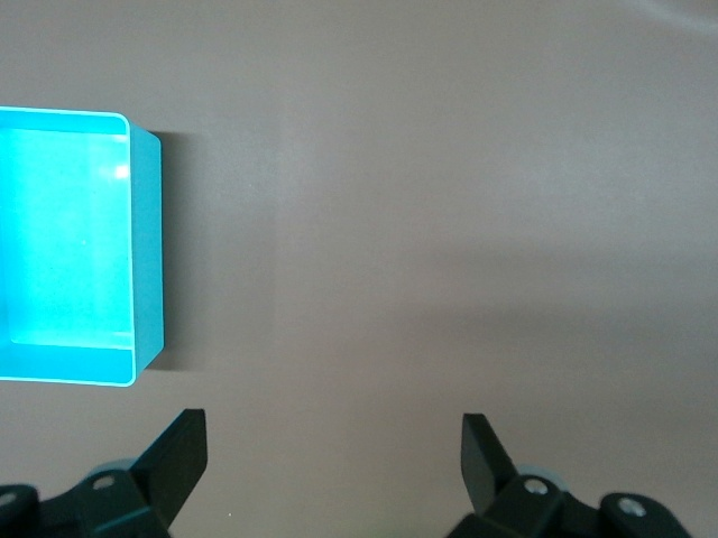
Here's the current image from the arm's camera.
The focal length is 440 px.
From the viewpoint of this photo, the bin located at column 146, row 257 is 56.0 cm away.
The estimated depth of the surface at column 525, row 274 from the camera is 60.8 cm.
The real-world distance between the bin located at column 146, row 257 and the surface at column 598, row 369 is approximately 64.8 cm.
The surface at column 598, row 369 has a depth from the camera of 63.0 cm.
The depth of the surface at column 668, row 239 is 60.1 cm.
In this image, the depth of the surface at column 675, row 243 is roughly 60.2 cm.
